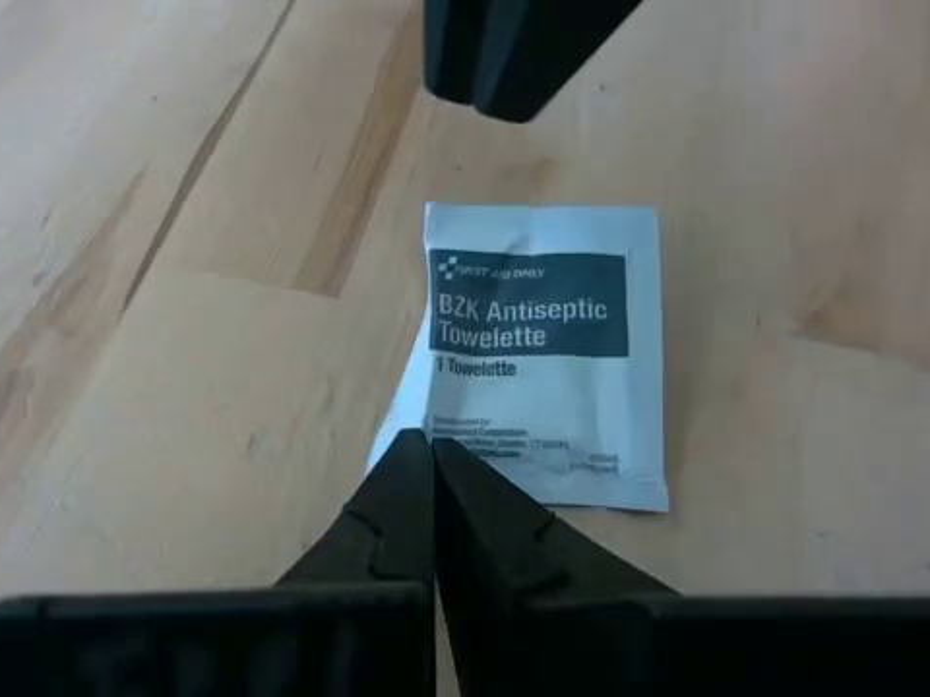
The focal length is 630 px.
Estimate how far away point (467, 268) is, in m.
0.12
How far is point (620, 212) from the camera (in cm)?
11.9
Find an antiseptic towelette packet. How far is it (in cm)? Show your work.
Position in the image: (547, 353)
Endpoints: (411, 354), (663, 359)
Span in the image = sqrt((663 - 411)^2 + (359 - 354)^2) = 252 px
Actual span ≈ 4.5 cm
Distance = focal length * actual span / span in the image = 630 * 4.5 / 252 = 11.2 cm
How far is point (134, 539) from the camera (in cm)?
10.9
